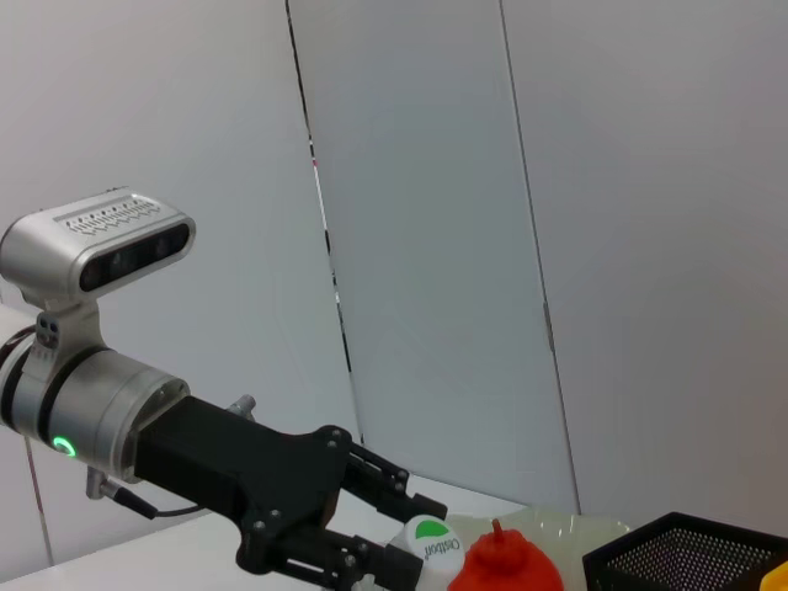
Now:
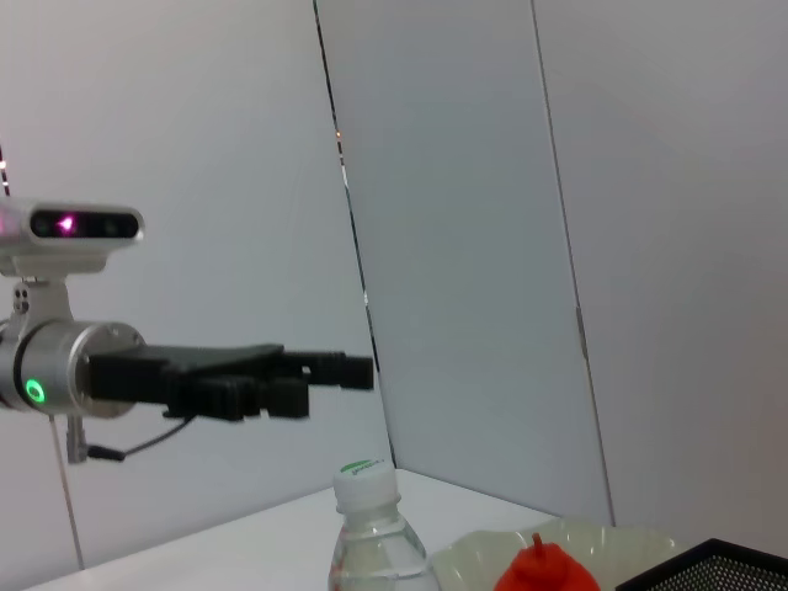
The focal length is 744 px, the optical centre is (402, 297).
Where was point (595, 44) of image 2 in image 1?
[562, 50]
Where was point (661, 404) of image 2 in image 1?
[624, 394]
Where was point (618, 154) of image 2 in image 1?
[584, 155]
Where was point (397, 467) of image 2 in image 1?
hidden
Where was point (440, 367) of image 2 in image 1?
[410, 362]
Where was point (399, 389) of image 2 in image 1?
[370, 385]
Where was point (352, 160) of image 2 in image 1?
[324, 160]
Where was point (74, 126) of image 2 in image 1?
[46, 121]
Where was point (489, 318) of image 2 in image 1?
[459, 313]
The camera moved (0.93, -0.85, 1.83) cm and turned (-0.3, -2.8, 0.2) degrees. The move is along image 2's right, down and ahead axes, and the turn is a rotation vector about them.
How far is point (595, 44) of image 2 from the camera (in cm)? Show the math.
In image 1: (562, 50)
Lens distortion: small
Without the rotation = (562, 50) rotated by (0.3, 2.8, -0.2) degrees = (600, 42)
Parallax in x = 600 - 595 = 5 px, too small to triangulate
Estimated depth ≈ 59.6 cm
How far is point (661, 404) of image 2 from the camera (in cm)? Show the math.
In image 1: (624, 394)
Lens distortion: small
Without the rotation = (624, 394) rotated by (0.3, 2.8, -0.2) degrees = (664, 391)
Parallax in y = 391 - 404 = -13 px
Pixels from centre = 391 - 297 = 94 px
Depth = (focal length * move down - pixels from centre * move ahead) / parallax = (744 * (-0.85) - 94 * 1.83) / (-13) = (-632.4 - 172.02) / (-13) = -804.42 / (-13) = 61.9 cm
